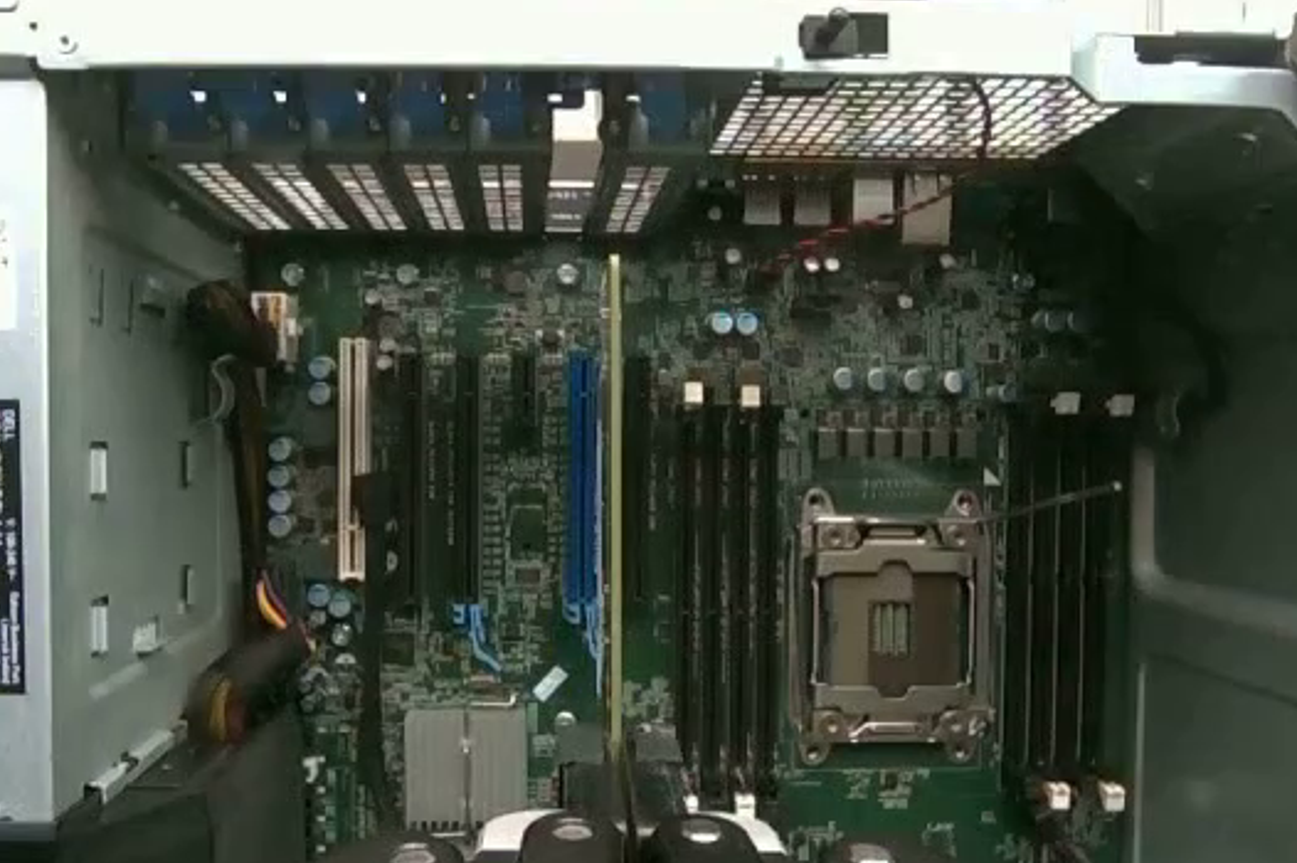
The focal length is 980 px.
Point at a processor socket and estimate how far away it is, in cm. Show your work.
Location: (893, 588)
Endpoints: (891, 519), (891, 740)
Span in pixels = 740 − 519 = 221 px
Actual span ≈ 8.2 cm
Depth = focal length × actual span ÷ span in pixels = 980 × 8.2 ÷ 221 = 36.4 cm
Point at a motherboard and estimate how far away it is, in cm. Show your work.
Location: (844, 447)
Endpoints: (279, 585), (1123, 532)
Span in pixels = √((1123 − 279)² + (585 − 532)²) = 846 px
Actual span ≈ 31.2 cm
Depth = focal length × actual span ÷ span in pixels = 980 × 31.2 ÷ 846 = 36.1 cm
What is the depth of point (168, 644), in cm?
28.2
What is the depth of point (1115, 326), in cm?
36.2
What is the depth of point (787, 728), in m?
0.360
